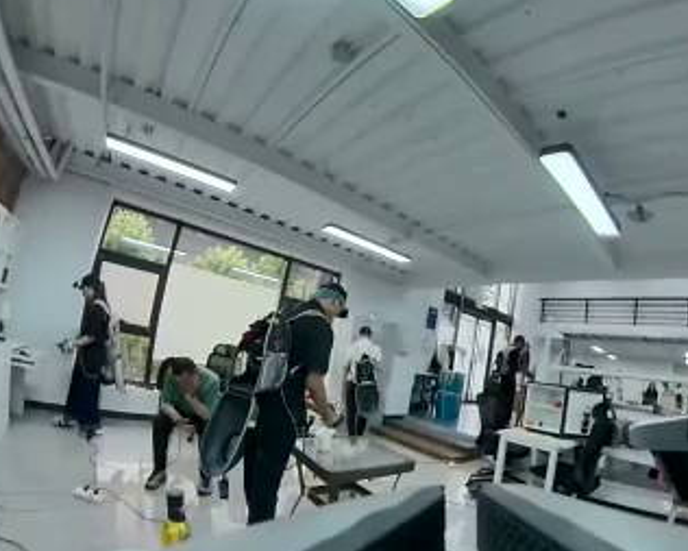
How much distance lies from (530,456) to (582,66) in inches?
133.69

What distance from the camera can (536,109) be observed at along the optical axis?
5.618 ft

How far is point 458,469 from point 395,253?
2.76 m

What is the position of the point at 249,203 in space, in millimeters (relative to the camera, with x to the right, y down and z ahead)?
(-1242, -934, 4487)

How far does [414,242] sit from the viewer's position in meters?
3.92

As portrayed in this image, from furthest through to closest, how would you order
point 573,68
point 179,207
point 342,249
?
point 342,249
point 179,207
point 573,68

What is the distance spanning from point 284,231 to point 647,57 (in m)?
4.53

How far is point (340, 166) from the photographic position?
3.09m

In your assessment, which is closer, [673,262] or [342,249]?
[673,262]

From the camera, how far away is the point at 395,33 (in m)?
1.59

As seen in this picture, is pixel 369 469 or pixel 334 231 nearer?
pixel 369 469

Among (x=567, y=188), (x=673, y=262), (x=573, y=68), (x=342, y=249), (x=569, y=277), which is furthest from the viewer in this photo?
(x=342, y=249)

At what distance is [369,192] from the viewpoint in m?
3.43

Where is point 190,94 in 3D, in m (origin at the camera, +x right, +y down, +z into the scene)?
(-1.225, -1.374, 2.487)

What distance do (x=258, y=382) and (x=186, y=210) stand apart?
3623 millimetres

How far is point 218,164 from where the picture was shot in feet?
11.69

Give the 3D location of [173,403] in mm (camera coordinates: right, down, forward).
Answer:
(-1359, 920, 2443)

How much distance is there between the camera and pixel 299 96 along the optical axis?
2307 mm

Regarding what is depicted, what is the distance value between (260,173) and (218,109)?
38.66 inches

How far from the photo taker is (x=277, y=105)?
245.7 centimetres

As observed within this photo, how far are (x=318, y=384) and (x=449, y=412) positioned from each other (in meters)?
3.80

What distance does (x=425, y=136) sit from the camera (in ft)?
7.67

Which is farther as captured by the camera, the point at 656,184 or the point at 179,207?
the point at 179,207
